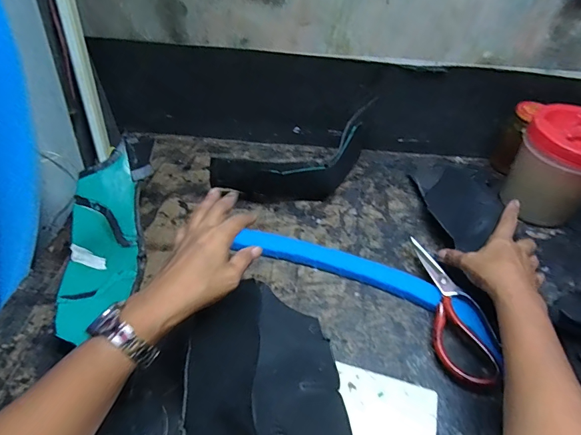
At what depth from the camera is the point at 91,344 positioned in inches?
11.69

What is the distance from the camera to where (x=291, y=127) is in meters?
0.743

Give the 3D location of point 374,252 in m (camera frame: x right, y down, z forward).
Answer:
(0.119, 0.049, 0.540)

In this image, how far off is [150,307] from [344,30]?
1.670ft

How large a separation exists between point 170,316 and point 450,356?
1.050 feet

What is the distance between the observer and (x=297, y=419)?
337 millimetres

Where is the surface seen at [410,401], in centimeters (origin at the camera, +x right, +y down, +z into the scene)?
(12.1, 18.5, 38.3)

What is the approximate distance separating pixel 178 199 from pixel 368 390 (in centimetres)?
39.3

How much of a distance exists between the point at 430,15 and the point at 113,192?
52.4cm

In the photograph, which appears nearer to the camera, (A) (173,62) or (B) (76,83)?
(B) (76,83)

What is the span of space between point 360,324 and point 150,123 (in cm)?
57.0

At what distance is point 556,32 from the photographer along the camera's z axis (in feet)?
1.842

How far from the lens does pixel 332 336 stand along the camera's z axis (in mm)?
451

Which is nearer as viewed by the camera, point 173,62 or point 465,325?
point 465,325

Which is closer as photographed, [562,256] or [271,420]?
[271,420]

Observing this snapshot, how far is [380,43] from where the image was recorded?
613 mm

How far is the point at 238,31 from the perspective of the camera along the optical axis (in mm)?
631

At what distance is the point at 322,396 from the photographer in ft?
1.142

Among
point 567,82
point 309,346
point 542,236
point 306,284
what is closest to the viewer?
point 309,346

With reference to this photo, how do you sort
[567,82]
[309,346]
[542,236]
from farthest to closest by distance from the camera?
[567,82], [542,236], [309,346]

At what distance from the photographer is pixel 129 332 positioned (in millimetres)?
303

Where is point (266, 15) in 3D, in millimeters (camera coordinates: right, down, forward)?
(-38, -319, 604)

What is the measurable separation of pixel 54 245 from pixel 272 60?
1.518 feet
